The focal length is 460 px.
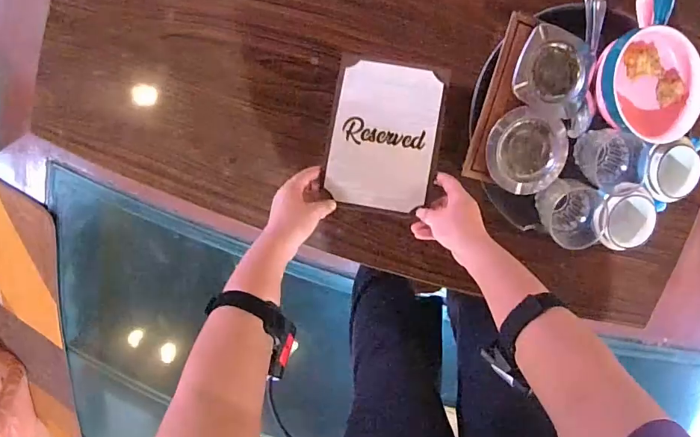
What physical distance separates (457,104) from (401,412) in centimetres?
48.4

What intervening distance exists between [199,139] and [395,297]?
524mm

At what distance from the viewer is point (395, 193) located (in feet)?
1.902

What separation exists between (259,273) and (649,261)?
593mm

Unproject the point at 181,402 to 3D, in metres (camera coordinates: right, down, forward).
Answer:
(-0.136, 0.147, 0.326)

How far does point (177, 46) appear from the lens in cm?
62.3

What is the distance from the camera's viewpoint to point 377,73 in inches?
21.89

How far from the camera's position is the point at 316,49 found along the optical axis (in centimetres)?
60.7

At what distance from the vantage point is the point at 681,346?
1.090 metres

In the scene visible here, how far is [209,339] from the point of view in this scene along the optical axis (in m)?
0.383

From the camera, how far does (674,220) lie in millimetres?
606

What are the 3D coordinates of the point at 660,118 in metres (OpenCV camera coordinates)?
(0.423, -0.127, 0.511)

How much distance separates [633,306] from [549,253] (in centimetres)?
19.6

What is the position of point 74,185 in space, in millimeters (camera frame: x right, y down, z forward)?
(-826, -67, 1184)

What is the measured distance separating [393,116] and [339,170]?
3.78 inches

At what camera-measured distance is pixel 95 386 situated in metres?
1.453

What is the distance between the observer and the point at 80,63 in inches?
25.14

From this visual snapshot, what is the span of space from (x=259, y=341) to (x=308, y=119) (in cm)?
33.6
